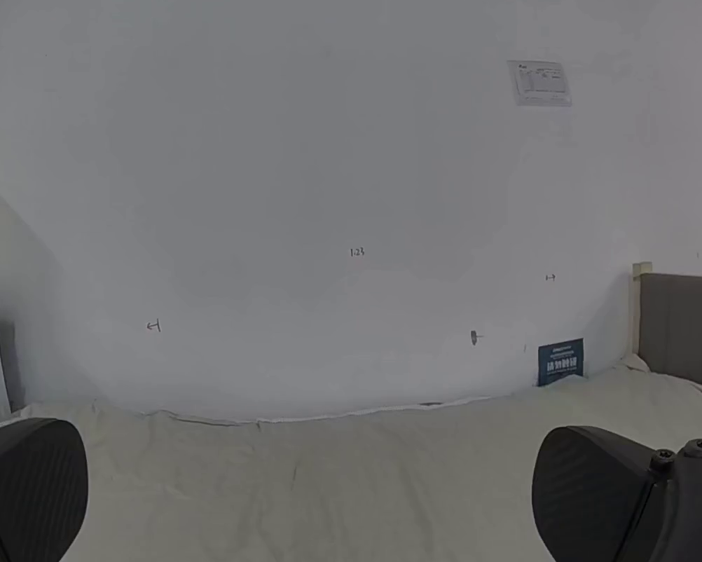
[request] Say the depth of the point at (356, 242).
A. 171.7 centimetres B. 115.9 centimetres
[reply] B. 115.9 centimetres
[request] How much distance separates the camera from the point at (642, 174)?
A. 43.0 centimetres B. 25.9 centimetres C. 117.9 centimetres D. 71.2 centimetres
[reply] C. 117.9 centimetres
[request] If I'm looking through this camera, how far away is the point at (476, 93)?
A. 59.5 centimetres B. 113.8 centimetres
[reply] B. 113.8 centimetres
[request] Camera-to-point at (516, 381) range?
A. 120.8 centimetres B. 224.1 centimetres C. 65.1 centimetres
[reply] A. 120.8 centimetres
